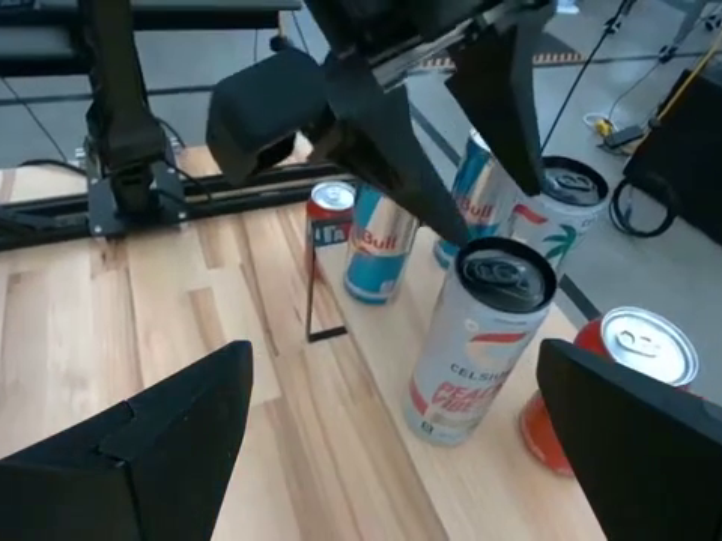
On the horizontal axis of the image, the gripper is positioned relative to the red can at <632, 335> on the left.
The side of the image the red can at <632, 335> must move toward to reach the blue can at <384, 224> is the left.
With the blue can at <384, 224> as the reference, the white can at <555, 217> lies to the right in the picture.
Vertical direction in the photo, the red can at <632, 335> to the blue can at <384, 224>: up.
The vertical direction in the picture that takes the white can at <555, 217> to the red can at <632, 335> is down.
